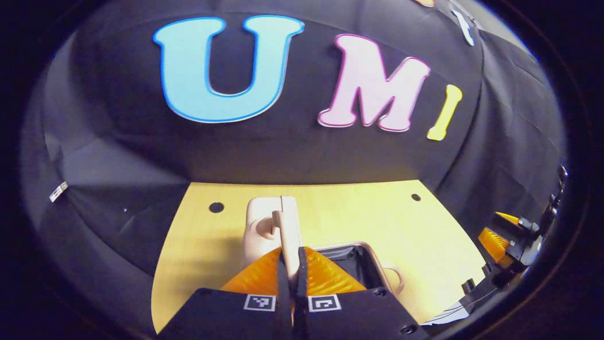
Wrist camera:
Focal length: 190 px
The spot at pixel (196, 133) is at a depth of 456 millimeters.
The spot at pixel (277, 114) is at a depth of 445 millimeters.
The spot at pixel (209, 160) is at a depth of 538 millimeters.
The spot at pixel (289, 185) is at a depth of 715 millimeters.
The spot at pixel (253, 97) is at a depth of 383 millimeters.
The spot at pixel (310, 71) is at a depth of 366 millimeters.
